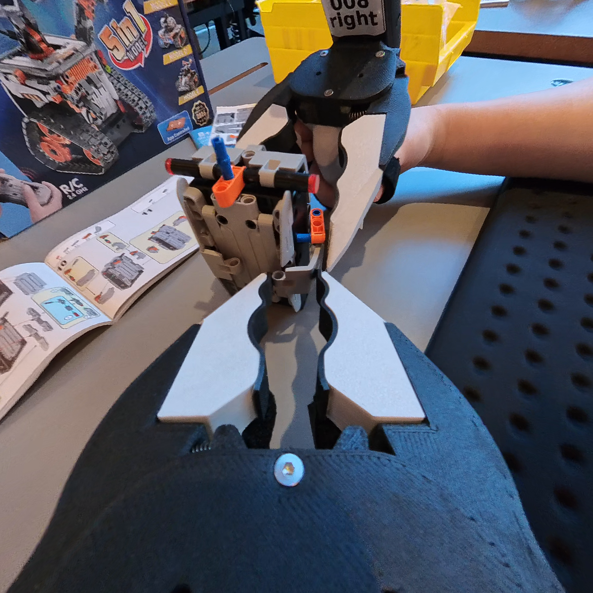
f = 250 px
In this image, the booklet at (x=96, y=266) is behind the assembly at (x=244, y=231) by roughly 104 mm.
Seen from the camera, the blue toy box at (x=80, y=96) lies at a depth of 264 mm.
In the comparison between the point at (x=491, y=51) and the black perforated mat at (x=529, y=321), the closer to the camera is the black perforated mat at (x=529, y=321).
When the point at (x=589, y=339) and the point at (x=554, y=39) are compared by camera distance, the farther is the point at (x=554, y=39).
Measured from the camera, the point at (x=202, y=136) is 364 mm away.
The point at (x=309, y=242) has a depth from the camera of 142 mm.
Seen from the camera, the point at (x=542, y=258) lies at a depth of 188 mm.
